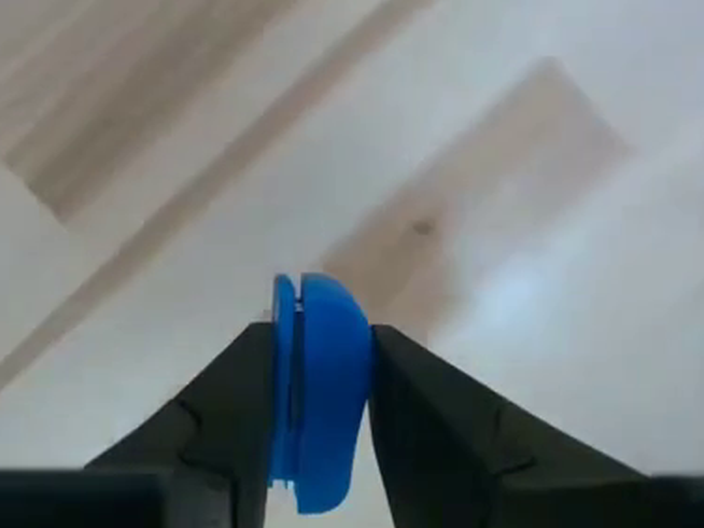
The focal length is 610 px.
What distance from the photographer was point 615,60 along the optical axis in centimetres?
18.3

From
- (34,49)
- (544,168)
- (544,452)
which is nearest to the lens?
(544,452)

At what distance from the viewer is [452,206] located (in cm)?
18.2

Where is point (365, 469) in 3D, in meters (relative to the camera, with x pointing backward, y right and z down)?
(-0.191, 0.003, 0.063)

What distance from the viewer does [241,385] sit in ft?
0.257

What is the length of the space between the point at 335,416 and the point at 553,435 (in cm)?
3.5

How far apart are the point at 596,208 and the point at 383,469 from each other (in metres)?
0.124

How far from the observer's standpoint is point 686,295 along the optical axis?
194 millimetres

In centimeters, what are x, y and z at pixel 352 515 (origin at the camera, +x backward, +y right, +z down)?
(-19.1, -0.1, 7.8)

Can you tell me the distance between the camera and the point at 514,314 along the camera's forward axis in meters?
0.189

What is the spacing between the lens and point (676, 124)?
0.188 metres

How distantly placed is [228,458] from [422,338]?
130 mm

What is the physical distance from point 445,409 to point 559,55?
13.8 cm

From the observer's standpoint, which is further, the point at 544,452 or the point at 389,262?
the point at 389,262

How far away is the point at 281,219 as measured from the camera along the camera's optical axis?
0.175 m

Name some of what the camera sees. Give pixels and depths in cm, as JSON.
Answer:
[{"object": "blue tape roll", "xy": [312, 387], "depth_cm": 9.4}]

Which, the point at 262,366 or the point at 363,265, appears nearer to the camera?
the point at 262,366

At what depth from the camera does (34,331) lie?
0.170 meters
